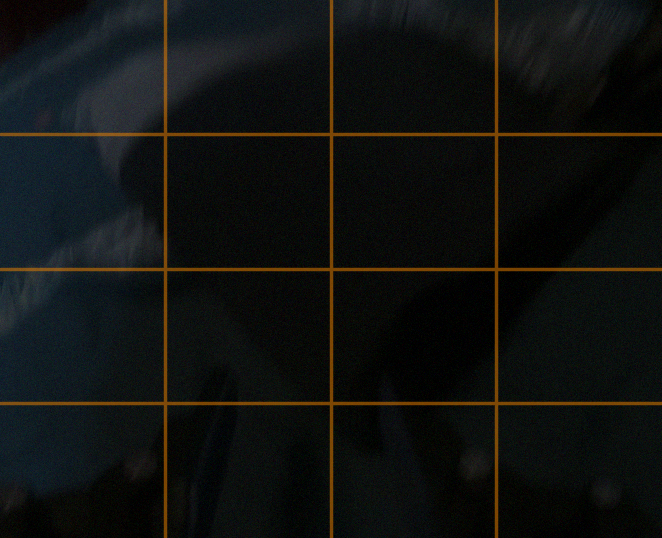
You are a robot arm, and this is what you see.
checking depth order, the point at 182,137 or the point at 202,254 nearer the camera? The point at 202,254.
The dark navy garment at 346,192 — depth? Approximately 0.179 m.
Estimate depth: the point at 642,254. Approximately 0.149 m.
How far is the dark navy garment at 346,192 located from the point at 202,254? Approximately 0.064 m.
